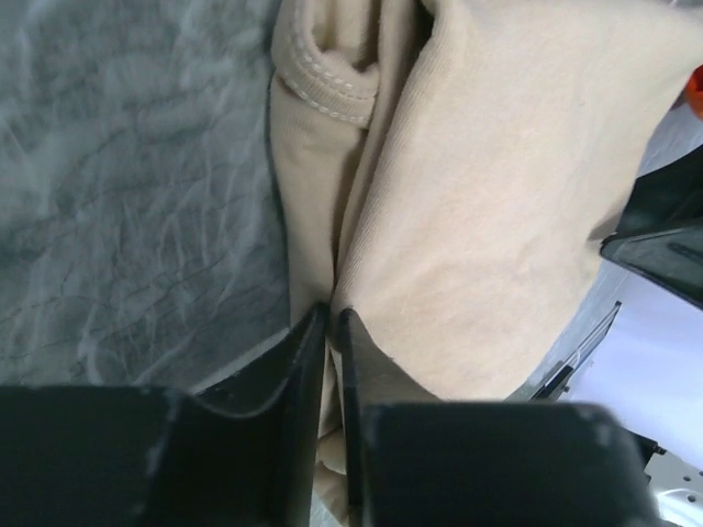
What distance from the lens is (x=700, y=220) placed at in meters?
0.239

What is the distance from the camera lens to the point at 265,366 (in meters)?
0.093

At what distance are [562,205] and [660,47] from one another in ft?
0.254

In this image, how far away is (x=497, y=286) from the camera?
0.201 meters

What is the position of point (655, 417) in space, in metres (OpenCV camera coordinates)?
(0.554, 0.275, 0.771)

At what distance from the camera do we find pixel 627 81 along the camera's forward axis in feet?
0.628

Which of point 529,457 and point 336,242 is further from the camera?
point 336,242

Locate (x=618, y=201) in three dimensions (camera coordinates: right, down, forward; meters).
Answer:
(0.165, -0.040, 0.262)

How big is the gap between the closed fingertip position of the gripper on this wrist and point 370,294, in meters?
0.017

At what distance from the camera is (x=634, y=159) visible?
0.247m

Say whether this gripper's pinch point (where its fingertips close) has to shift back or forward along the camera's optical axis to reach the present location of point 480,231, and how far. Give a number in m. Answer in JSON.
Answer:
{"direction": "forward", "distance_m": 0.024}

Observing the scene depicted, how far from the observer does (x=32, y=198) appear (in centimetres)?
8.1

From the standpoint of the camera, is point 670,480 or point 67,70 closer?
point 67,70

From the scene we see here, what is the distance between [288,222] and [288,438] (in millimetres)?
63

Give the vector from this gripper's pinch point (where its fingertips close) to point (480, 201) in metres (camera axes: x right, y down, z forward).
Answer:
(0.056, -0.042, 0.015)

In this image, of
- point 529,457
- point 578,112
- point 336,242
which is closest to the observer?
point 529,457

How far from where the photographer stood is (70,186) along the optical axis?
0.085 meters

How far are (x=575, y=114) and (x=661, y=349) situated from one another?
72.8 centimetres

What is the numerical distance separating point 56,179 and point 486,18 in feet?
0.378

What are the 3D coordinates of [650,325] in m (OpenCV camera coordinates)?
(0.512, 0.101, 0.724)

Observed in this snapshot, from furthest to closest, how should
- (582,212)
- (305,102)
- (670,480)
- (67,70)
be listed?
(670,480), (582,212), (305,102), (67,70)

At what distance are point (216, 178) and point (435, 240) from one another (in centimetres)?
8.2

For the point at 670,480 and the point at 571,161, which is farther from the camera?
the point at 670,480

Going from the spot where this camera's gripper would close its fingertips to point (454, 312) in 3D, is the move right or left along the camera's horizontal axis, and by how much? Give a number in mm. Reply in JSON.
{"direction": "right", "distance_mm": 51}

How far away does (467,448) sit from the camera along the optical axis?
31mm

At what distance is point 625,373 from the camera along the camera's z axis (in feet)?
2.586

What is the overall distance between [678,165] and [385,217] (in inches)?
10.79
